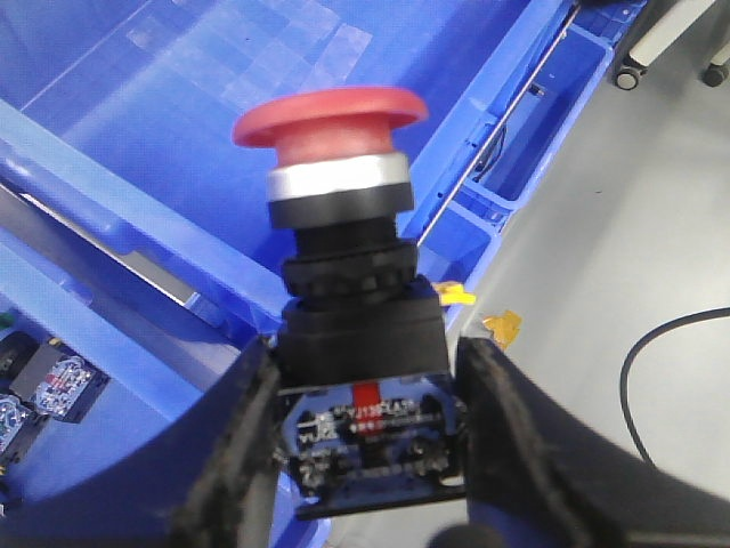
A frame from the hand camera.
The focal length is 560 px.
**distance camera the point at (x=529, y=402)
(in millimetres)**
The depth is 86 mm.

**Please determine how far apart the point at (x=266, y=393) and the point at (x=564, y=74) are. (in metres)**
Estimated: 1.203 m.

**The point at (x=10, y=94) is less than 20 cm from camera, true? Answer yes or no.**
no

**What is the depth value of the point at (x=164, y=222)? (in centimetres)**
It's about 23.7 cm away.

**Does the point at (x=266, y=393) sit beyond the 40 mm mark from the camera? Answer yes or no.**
yes

